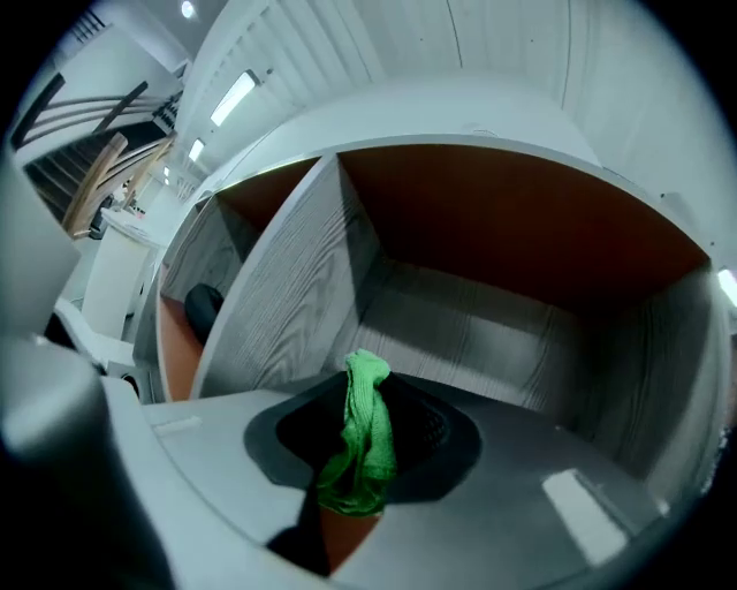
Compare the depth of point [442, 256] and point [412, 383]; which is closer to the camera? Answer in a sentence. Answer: Comparing how far point [442, 256] and point [412, 383] are from the camera, the nearer is point [412, 383].
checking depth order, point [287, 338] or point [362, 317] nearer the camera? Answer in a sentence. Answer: In the comparison between point [287, 338] and point [362, 317], the closer to the camera is point [287, 338].
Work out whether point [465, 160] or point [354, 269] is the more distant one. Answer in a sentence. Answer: As for point [465, 160] and point [354, 269], the farther away is point [354, 269].
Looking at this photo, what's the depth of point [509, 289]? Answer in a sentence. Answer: In camera coordinates, point [509, 289] has a depth of 142 millimetres.
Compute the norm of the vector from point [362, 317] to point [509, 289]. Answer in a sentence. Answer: A string stretched from point [362, 317] to point [509, 289] would measure 154 millimetres.
